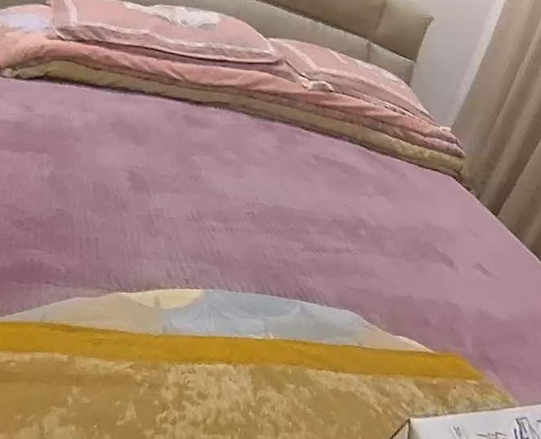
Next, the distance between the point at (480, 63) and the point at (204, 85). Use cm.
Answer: 189 cm.
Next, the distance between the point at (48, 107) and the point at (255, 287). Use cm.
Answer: 70 cm.
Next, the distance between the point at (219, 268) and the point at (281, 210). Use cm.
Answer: 28 cm.
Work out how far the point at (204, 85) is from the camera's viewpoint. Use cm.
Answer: 141 cm.
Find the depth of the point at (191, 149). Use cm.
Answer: 108 cm.
